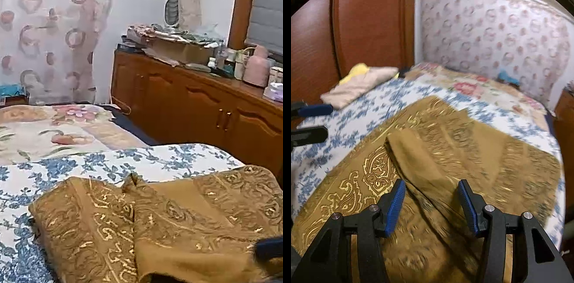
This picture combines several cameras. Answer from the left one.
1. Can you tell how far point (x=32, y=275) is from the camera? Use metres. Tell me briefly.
About 0.21 m from the camera.
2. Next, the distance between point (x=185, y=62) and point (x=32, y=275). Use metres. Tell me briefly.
My estimate is 1.69 m.
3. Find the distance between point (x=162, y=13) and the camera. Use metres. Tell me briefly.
Looks like 2.34 m.
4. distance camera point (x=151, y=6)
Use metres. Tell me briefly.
Its depth is about 2.26 m.
